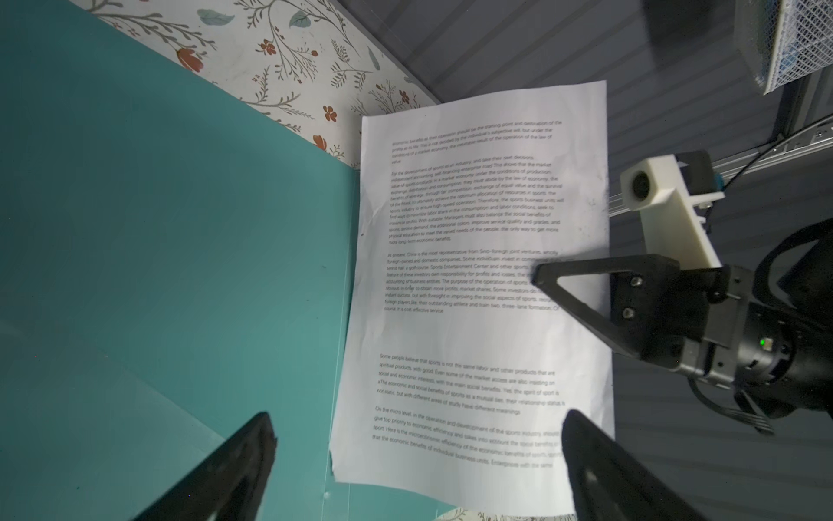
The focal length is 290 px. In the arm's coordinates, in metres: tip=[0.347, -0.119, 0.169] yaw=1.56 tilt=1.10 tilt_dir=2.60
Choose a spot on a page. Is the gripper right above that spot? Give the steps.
Page: pixel (473, 364)
Going straight down, the gripper lands at: (249, 414)
Gap right in the image ≈ 0.117 m
Gap up in the image ≈ 0.030 m
Image right, in the arm's axes = (cos(yaw), sin(yaw)) = (cos(1.56), sin(1.56)) = (0.011, 1.000)
Image up, in the arm's axes = (-sin(yaw), cos(yaw)) = (-1.000, 0.011)
Move = gap right * image right + gap up * image up = 0.117 * (0.011, 1.000) + 0.030 * (-1.000, 0.011) = (-0.029, 0.117) m
New position = tip + move = (0.347, -0.119) + (-0.029, 0.117) = (0.318, -0.002) m
Length of the move = sqrt((-0.029)^2 + 0.117^2) = 0.121 m
Lined up (within 0.02 m)? 0.121 >= 0.02, so no
